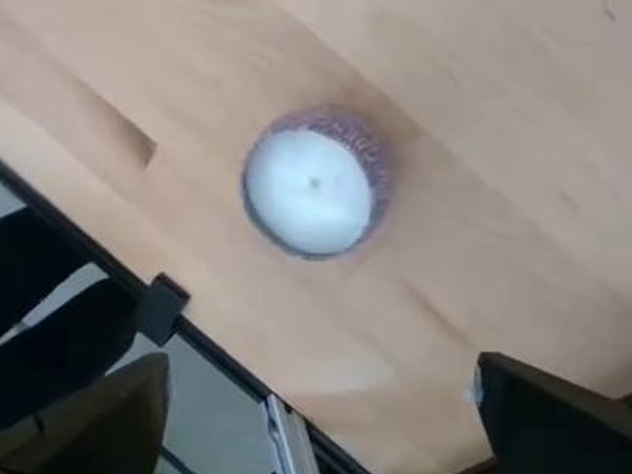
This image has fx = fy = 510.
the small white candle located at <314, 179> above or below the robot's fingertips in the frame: Above.
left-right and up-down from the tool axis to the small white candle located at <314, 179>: 0.6 cm right / 2.4 cm up.
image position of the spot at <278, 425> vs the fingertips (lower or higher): Lower.
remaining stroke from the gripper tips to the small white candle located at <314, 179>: 10.9 cm.
